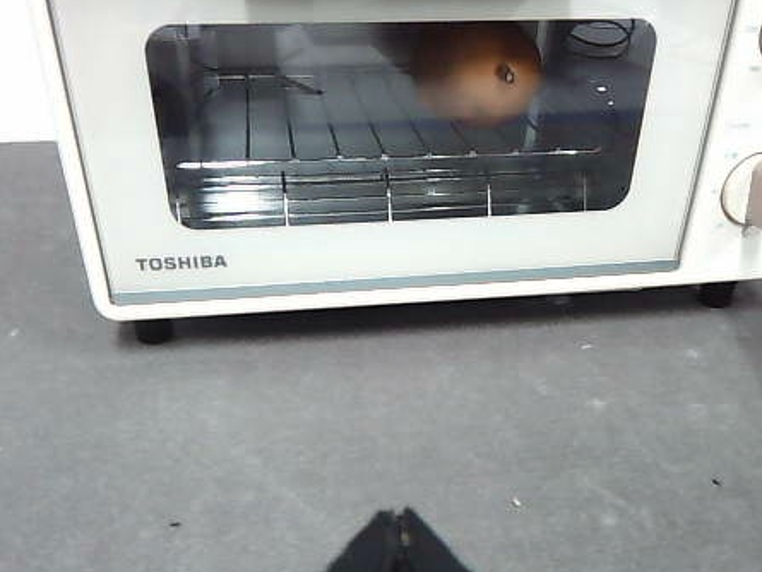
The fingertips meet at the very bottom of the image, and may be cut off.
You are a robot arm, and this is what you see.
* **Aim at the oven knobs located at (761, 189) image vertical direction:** up
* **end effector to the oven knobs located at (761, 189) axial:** 11.2 inches
